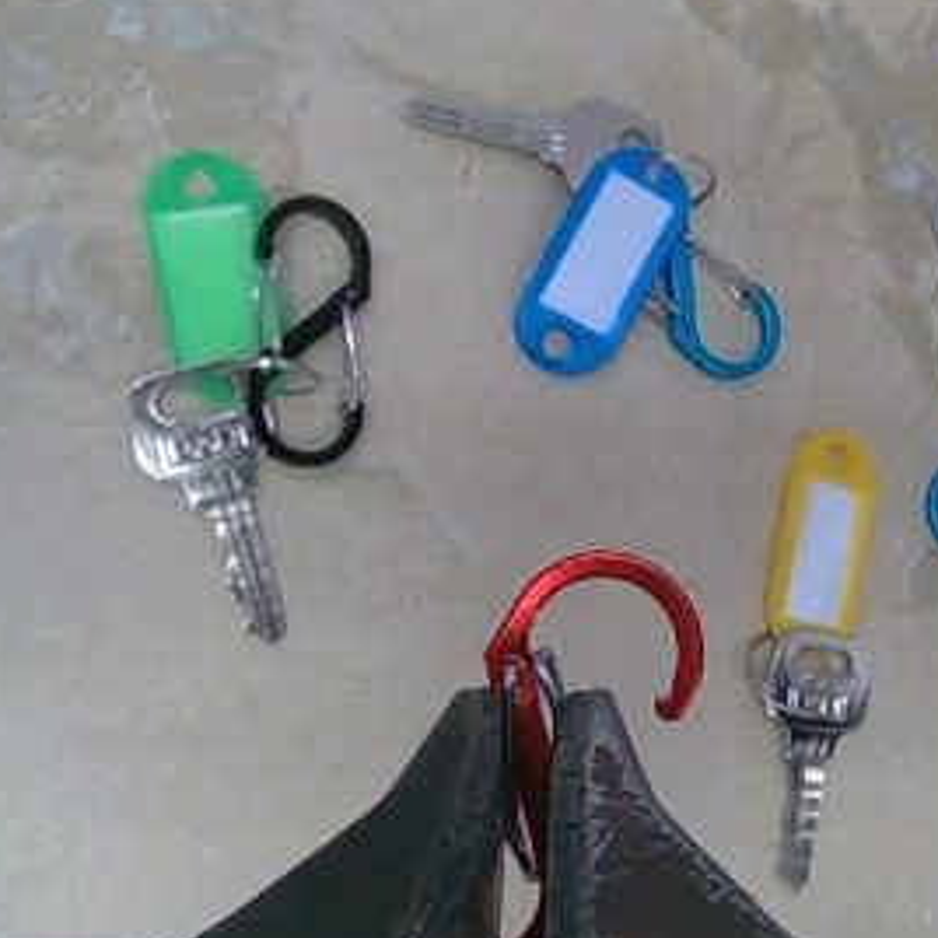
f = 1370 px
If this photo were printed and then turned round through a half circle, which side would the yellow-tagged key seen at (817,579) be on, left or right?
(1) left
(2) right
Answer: 1
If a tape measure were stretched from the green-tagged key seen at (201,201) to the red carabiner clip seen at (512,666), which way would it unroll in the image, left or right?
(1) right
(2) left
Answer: 1
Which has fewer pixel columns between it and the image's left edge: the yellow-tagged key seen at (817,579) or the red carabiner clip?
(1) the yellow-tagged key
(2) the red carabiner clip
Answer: 2
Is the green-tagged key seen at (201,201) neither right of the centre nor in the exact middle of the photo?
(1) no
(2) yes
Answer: 2
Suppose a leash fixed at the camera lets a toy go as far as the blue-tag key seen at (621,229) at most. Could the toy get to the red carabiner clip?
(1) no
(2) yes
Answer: 2
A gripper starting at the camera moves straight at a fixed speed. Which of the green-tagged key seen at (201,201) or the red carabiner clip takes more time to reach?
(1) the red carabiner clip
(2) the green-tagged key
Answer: 2
